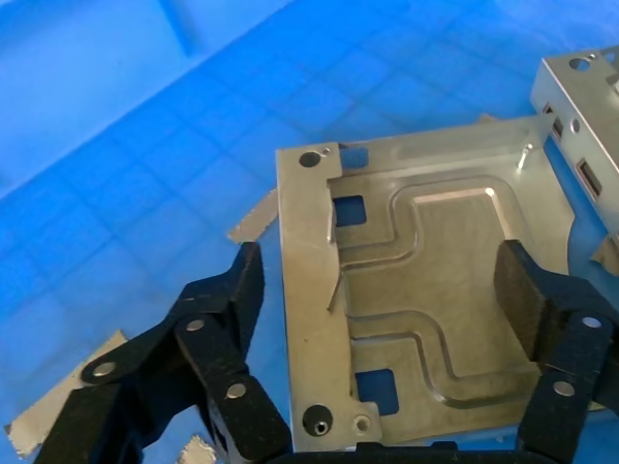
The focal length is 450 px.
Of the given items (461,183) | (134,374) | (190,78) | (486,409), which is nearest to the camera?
(134,374)

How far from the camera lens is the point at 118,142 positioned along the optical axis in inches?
10.47

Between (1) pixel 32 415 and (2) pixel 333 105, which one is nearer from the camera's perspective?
(1) pixel 32 415

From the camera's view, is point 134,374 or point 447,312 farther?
point 447,312

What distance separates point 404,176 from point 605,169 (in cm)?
8.2

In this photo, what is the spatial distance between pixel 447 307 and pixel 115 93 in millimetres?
219

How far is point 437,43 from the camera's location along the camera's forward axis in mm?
264

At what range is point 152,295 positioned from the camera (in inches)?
8.08

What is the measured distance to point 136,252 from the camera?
220 millimetres

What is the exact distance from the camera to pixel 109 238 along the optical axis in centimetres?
22.8

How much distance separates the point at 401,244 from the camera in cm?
18.8

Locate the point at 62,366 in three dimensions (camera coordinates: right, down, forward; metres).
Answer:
(-0.102, 0.056, 0.195)

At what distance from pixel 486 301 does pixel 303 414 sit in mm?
84

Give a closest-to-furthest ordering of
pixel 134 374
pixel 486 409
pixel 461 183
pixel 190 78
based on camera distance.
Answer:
pixel 134 374
pixel 486 409
pixel 461 183
pixel 190 78

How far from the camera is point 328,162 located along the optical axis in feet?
0.628

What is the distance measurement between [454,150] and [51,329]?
0.196 m

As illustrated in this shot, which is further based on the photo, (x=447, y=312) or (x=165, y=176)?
(x=165, y=176)

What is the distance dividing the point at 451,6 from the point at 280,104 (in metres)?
0.131

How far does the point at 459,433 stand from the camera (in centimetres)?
14.8

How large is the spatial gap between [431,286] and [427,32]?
0.573 feet

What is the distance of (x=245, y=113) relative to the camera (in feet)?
0.852

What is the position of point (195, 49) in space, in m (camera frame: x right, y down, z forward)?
(-0.069, -0.113, 0.284)

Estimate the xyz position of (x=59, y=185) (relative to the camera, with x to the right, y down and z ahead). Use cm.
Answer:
(-13.5, -2.5, 25.5)
